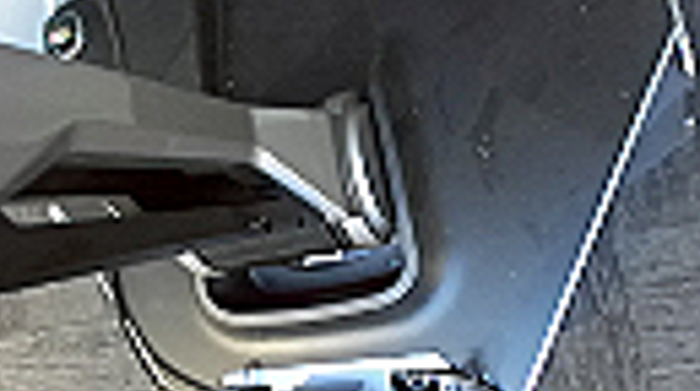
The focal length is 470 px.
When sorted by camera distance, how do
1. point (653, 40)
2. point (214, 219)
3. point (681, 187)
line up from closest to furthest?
point (214, 219) < point (653, 40) < point (681, 187)

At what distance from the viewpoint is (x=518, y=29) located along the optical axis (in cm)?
39.0

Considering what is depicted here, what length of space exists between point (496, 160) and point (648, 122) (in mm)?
119

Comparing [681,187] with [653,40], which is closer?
[653,40]

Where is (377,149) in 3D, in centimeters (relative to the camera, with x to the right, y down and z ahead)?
(2.2, -3.7, 38.0)

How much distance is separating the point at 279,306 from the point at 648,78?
361mm

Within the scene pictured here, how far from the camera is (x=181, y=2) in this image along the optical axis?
0.53 m

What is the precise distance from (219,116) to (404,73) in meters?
0.22

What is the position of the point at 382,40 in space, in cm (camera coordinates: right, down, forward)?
(3.0, -14.1, 43.3)

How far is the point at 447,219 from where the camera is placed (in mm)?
397

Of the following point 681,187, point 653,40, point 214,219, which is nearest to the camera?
point 214,219

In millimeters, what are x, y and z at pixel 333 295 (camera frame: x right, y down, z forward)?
(-15, 94, 440)

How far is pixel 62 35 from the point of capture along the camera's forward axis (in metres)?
0.57

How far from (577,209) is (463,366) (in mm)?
155

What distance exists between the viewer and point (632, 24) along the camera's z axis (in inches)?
14.17

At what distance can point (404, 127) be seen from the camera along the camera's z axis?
417 millimetres

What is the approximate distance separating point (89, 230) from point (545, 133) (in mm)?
328

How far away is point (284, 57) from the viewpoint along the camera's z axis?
50.3 cm

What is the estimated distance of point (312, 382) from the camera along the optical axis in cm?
42.9

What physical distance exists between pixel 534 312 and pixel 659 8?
25.1cm

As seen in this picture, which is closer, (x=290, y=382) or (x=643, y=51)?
(x=643, y=51)

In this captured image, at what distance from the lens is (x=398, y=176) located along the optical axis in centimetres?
38.3

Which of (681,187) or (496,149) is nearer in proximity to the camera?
(496,149)
